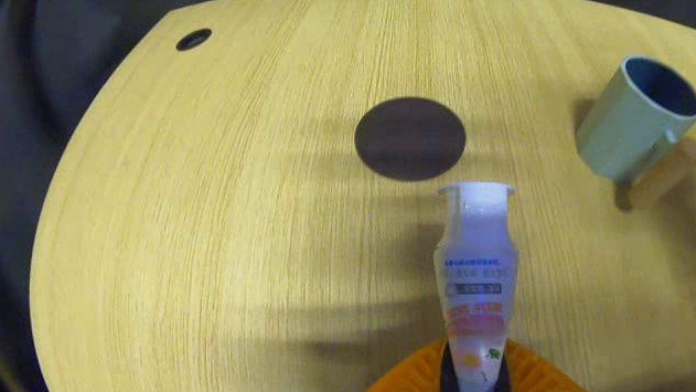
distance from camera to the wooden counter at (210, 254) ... 23.9 centimetres.
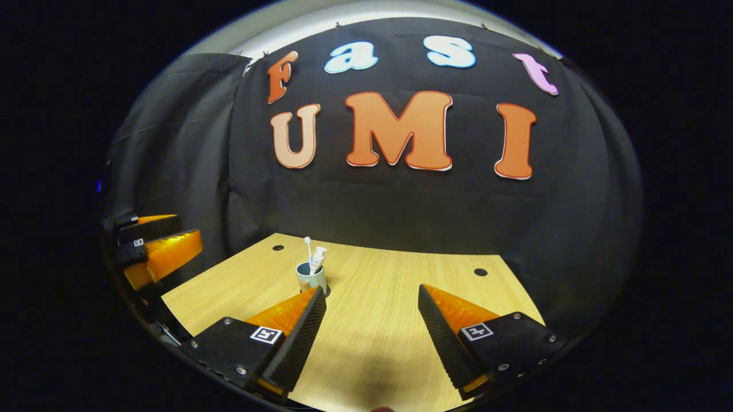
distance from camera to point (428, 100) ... 39.5 centimetres.
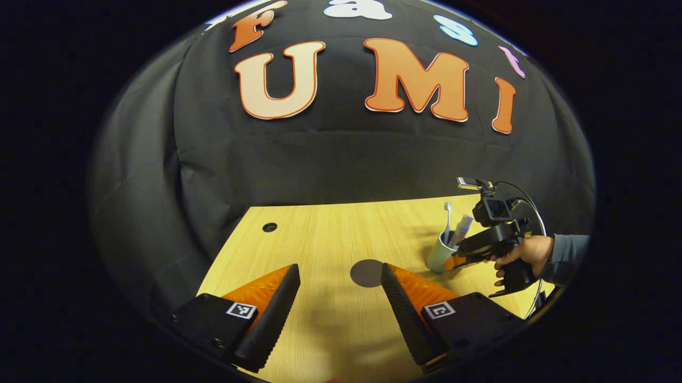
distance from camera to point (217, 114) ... 39.6 centimetres.
